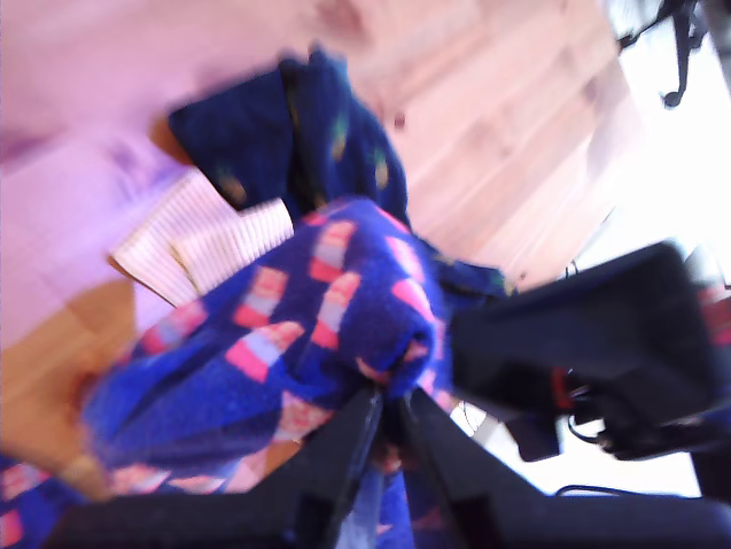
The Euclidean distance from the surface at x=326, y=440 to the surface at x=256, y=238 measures 10.9 inches.
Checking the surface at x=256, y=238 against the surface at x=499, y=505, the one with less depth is the surface at x=499, y=505.
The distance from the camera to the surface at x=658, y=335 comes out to 7.0 inches.
